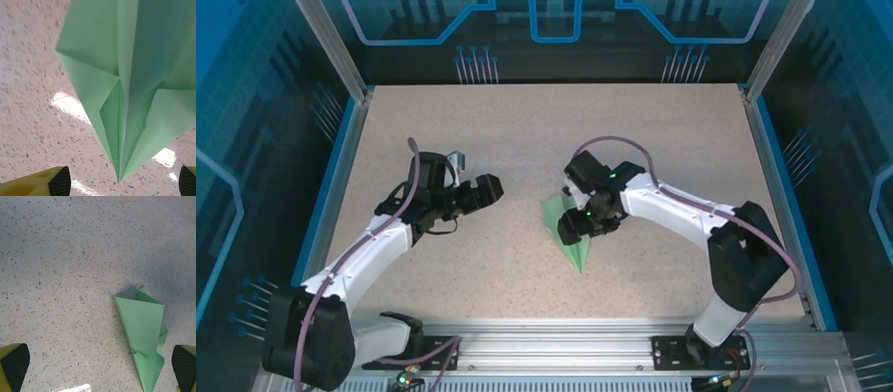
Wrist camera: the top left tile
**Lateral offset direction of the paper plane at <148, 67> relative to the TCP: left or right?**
right

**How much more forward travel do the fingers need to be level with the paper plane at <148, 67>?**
0.055 meters

